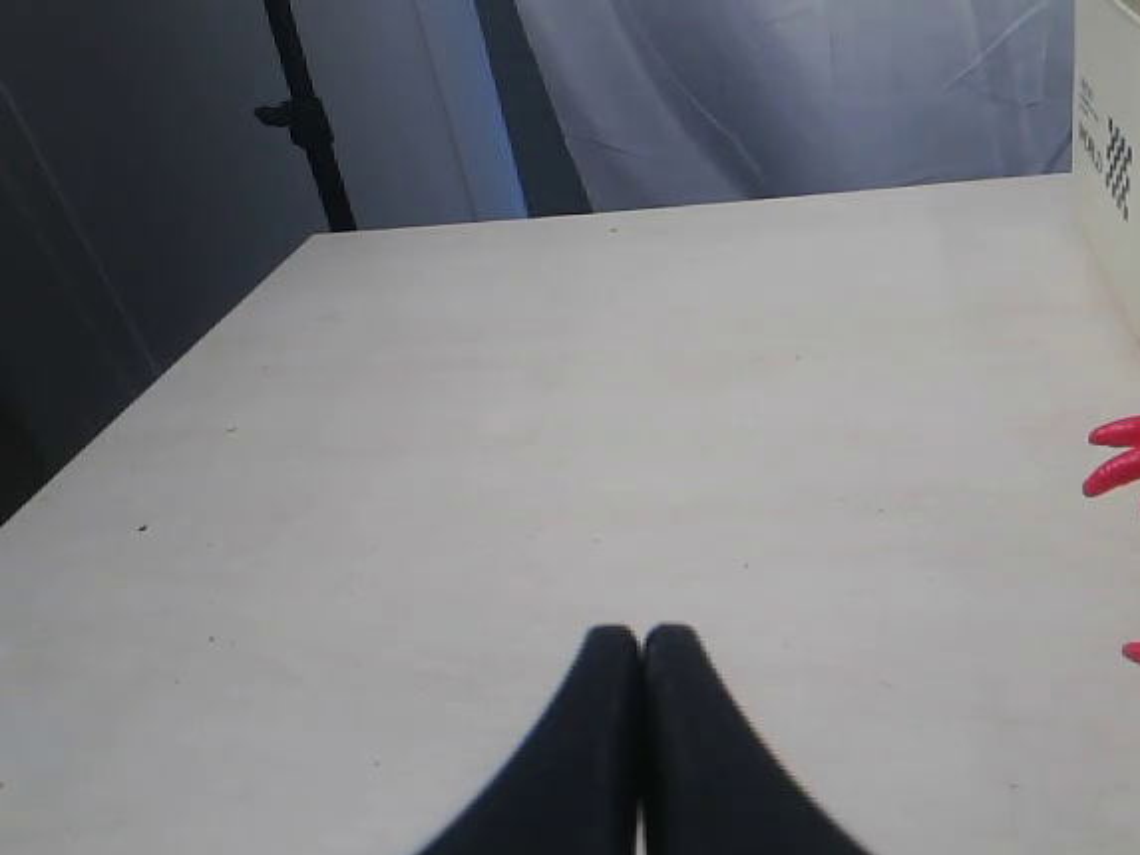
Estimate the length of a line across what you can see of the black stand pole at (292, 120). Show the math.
Physical size ≈ 4.2 cm
Endpoints: (274, 127), (325, 110)
Apparent size = √((325 − 274)² + (127 − 110)²) = 54 px
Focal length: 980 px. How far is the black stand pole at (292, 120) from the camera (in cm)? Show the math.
Distance from the camera = focal length × physical size / apparent size = 980 × 4.2 / 54 = 76.2 cm
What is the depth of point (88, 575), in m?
0.438
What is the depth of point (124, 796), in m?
0.334
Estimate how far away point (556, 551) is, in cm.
40.1
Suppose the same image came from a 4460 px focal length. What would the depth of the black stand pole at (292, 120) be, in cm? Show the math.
Distance from the camera = focal length × physical size / apparent size = 4460 × 4.2 / 54 = 346.9 cm
